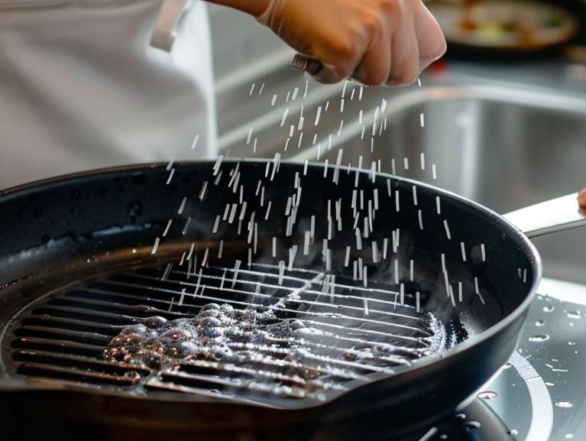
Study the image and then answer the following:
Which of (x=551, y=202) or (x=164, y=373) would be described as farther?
(x=551, y=202)

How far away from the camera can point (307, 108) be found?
169cm

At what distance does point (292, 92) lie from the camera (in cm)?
168

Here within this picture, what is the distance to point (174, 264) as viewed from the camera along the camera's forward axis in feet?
3.13

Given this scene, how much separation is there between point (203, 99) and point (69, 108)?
156 millimetres

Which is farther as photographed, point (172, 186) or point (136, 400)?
point (172, 186)

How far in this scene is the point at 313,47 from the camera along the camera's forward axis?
752mm

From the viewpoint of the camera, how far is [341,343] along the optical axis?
798 mm

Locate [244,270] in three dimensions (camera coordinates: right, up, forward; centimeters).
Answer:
(-4, -4, 92)

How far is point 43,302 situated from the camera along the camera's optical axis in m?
0.87

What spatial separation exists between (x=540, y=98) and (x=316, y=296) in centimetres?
101

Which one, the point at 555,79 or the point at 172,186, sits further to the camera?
the point at 555,79

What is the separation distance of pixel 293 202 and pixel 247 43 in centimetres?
70

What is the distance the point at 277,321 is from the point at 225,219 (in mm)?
169

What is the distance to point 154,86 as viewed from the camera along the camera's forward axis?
1.07m

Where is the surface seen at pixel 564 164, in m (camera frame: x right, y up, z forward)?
(0.45, 0.09, 1.78)

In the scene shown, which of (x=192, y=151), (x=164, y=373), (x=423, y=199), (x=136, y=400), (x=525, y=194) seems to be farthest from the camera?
(x=525, y=194)

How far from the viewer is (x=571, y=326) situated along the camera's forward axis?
35.6 inches

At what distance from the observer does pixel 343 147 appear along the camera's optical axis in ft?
5.28

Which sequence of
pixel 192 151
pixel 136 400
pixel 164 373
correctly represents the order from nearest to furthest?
1. pixel 136 400
2. pixel 164 373
3. pixel 192 151

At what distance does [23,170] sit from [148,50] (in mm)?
166

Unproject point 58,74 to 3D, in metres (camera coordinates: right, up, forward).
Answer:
(-0.22, 0.13, 1.00)

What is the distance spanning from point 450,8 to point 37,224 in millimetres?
1288
